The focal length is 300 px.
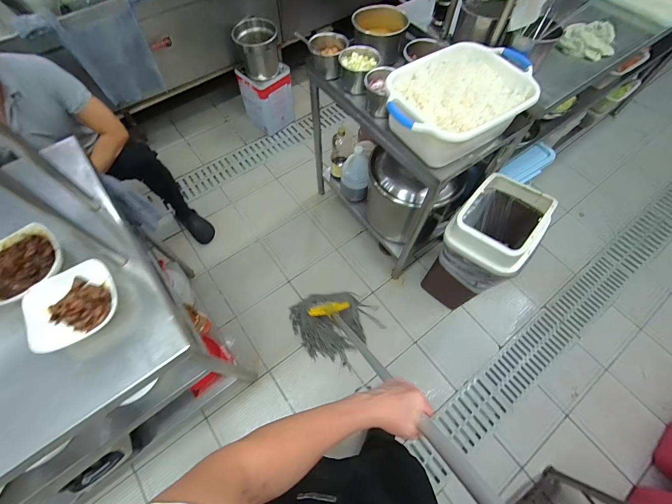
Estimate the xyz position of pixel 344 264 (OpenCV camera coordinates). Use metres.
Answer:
(0.048, 0.069, 1.623)

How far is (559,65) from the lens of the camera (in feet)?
3.27

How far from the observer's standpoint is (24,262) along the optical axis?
607 millimetres

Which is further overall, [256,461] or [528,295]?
[528,295]

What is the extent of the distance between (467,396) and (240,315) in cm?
112.2

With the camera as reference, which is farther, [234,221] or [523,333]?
[234,221]

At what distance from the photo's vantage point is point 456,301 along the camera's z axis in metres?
1.38

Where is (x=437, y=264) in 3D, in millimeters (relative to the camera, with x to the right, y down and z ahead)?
(452, 55, 1344)

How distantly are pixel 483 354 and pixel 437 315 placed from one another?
26.5 centimetres

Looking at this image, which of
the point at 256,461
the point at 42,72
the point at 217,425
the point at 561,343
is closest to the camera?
the point at 256,461

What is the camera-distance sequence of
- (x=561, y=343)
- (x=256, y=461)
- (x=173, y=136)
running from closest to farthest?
1. (x=256, y=461)
2. (x=561, y=343)
3. (x=173, y=136)

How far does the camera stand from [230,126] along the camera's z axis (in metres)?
2.17

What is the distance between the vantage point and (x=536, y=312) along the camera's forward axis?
1.54 meters

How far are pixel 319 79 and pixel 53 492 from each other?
1.56m

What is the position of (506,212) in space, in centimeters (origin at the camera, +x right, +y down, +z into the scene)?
(69.6, -16.2, 123.0)

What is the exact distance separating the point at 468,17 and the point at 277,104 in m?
1.25

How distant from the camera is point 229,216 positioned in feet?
5.71

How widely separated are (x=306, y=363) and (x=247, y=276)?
0.55m

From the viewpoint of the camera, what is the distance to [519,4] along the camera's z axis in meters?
0.83

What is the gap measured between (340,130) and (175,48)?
3.420ft

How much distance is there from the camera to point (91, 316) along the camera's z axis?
573 mm

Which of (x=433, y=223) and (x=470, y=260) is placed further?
(x=433, y=223)

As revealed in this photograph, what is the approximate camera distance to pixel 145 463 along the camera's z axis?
3.985 ft
